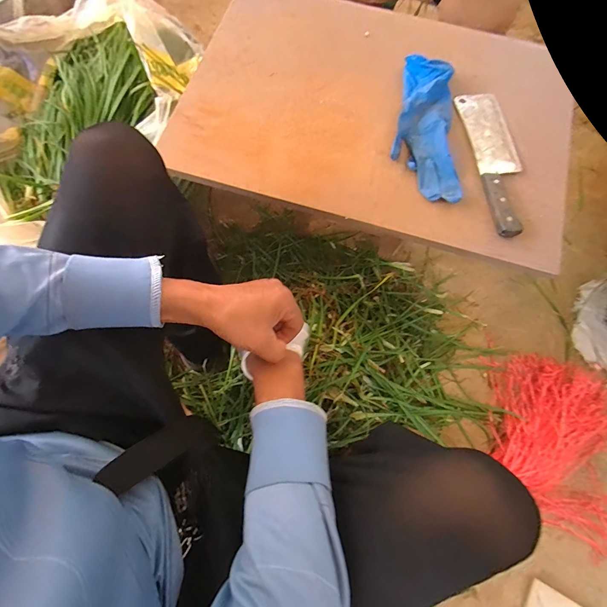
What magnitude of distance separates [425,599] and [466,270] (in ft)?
2.190

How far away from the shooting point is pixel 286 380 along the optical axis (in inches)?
13.27

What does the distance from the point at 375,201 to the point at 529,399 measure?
1.780ft

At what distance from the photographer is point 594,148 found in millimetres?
872

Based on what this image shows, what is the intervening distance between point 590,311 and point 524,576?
22.28 inches

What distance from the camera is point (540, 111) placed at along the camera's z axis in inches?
21.01

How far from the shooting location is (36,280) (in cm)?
25.5

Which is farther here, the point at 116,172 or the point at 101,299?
the point at 116,172

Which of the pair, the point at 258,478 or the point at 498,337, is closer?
the point at 258,478

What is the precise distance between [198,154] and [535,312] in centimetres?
77.3

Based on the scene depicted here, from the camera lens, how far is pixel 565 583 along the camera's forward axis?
0.621 m

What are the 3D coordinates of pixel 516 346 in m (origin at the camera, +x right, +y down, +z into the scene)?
(0.470, 0.095, 0.728)

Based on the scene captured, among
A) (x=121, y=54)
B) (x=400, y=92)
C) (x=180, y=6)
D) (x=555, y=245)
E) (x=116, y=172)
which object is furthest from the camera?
(x=180, y=6)

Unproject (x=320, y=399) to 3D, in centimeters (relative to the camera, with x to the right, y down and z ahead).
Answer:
(2.9, 16.1, 55.4)

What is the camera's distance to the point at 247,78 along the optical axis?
1.768ft

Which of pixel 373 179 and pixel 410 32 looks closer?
pixel 373 179

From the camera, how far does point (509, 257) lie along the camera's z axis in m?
0.452

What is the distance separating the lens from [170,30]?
1.956 feet

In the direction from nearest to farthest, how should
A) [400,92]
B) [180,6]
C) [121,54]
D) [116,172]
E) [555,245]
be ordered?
[116,172] < [555,245] < [400,92] < [121,54] < [180,6]

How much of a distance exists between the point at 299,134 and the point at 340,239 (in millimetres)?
310

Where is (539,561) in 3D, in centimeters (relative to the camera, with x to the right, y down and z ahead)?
(45.6, 49.9, 64.0)

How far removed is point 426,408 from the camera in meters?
0.652

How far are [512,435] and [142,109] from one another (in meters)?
0.926
